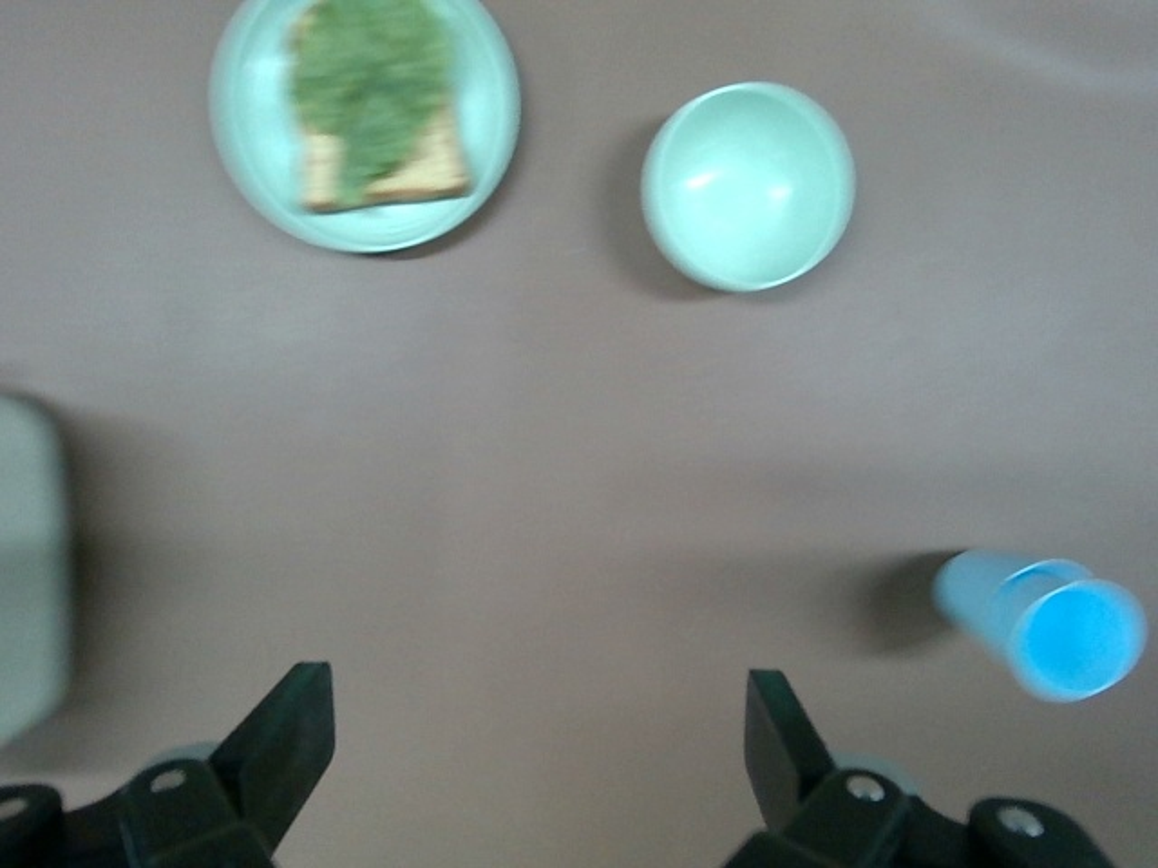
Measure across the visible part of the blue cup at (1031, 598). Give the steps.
Real span ≈ 12.7 cm
Opposite edges: (978, 549), (1119, 680)
Apparent span = √((1119 − 978)² + (680 − 549)²) = 192 px
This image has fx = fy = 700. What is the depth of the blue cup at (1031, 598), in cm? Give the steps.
Depth = focal length × real span / apparent span = 700 × 12.7 / 192 = 46.3 cm
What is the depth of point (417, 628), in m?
0.534
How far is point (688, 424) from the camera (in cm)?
53.2
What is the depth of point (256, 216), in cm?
50.3
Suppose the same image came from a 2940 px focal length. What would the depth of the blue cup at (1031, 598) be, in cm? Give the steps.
Depth = focal length × real span / apparent span = 2940 × 12.7 / 192 = 194.5 cm
